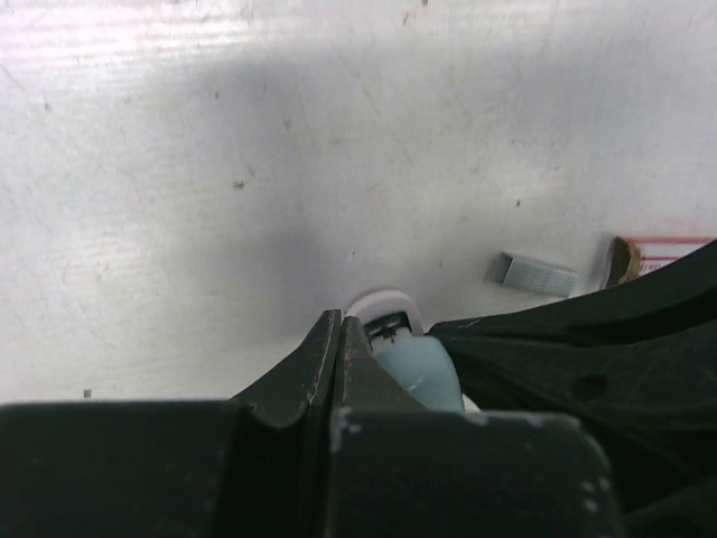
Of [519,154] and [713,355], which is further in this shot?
[519,154]

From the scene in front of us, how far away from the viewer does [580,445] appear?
0.104ft

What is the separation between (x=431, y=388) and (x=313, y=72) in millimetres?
107

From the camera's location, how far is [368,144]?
0.153m

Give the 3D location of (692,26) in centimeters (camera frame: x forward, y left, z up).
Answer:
(16.6, -12.8, 9.4)

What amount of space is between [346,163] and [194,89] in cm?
5.4

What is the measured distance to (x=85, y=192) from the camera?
138mm

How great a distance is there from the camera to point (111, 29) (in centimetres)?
12.4

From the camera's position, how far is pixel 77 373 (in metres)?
0.159

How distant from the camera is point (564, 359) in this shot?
109 millimetres

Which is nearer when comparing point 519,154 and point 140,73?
point 140,73

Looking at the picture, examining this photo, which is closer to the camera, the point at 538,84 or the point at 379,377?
the point at 379,377

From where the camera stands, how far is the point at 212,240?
0.502ft

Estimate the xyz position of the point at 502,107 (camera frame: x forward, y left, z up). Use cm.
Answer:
(16.0, -5.3, 6.1)

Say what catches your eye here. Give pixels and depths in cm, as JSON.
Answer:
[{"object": "staples", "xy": [538, 274], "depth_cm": 18.5}]

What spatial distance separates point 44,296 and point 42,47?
77 mm

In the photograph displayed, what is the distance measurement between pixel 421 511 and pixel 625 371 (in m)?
0.081

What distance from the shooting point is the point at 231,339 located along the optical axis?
0.553 ft
